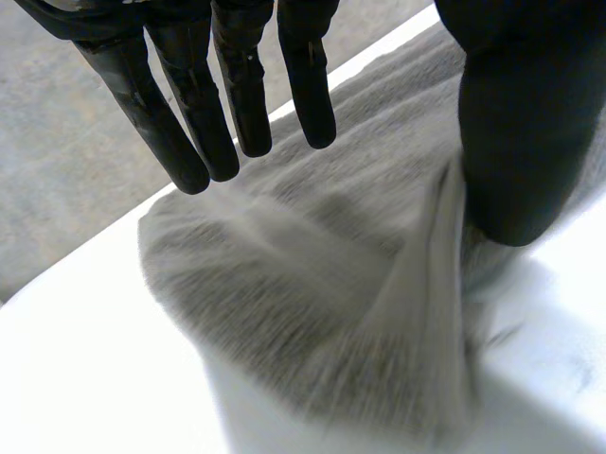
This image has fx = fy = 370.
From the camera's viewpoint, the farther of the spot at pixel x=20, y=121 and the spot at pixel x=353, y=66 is the spot at pixel x=353, y=66.
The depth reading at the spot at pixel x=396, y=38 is 64 cm.
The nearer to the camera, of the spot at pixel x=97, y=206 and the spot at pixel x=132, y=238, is the spot at pixel x=132, y=238.
